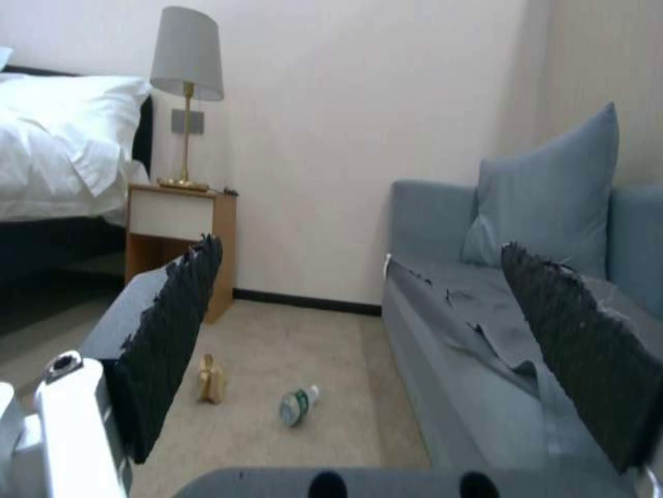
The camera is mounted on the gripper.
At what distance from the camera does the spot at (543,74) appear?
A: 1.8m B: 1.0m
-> A
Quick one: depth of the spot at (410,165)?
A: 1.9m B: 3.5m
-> A
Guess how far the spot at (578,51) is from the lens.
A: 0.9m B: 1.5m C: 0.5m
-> B
